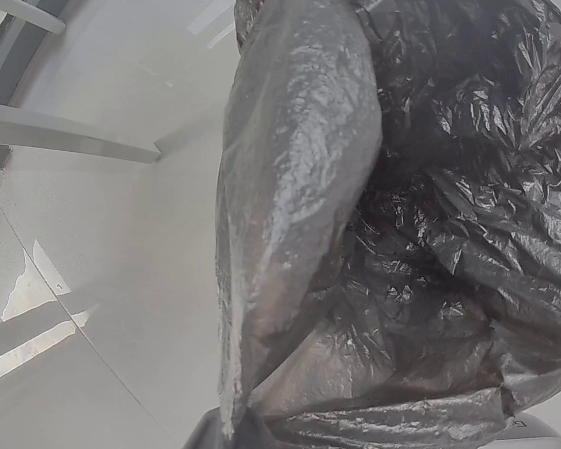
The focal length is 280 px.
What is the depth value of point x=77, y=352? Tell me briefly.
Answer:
Its depth is about 46.1 cm.
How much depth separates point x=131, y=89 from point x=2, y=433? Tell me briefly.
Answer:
It's 18.2 cm farther away.
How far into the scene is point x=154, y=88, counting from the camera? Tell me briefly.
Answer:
Depth: 39.7 cm.
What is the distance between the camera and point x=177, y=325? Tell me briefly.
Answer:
That's 42.0 cm.
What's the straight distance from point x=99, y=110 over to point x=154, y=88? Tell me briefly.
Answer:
I'd say 11.8 cm.
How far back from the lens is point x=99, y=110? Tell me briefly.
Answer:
Roughly 41.4 cm from the viewpoint.
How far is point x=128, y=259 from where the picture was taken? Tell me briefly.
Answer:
42.5 cm, roughly.
